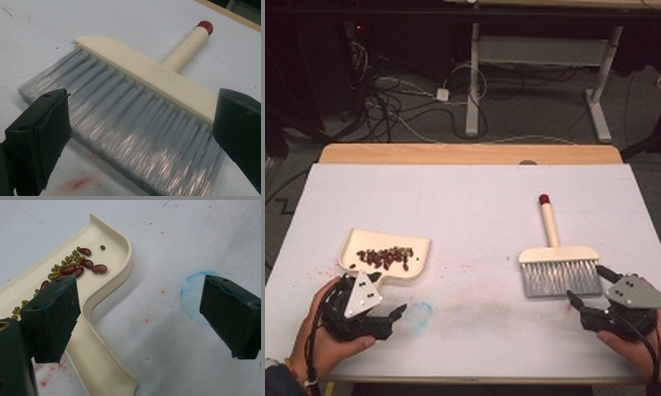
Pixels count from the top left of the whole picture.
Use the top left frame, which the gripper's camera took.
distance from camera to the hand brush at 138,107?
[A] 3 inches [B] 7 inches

B

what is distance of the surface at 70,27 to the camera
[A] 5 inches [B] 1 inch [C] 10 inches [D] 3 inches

C

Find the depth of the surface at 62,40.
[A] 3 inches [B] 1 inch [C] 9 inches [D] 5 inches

C

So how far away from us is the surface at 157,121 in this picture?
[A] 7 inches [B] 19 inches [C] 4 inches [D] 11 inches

A

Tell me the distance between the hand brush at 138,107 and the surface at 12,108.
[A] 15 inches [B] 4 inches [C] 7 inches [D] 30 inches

B

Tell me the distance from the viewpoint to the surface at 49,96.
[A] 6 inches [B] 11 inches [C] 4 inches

C

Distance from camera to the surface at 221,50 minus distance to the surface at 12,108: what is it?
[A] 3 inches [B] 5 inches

B

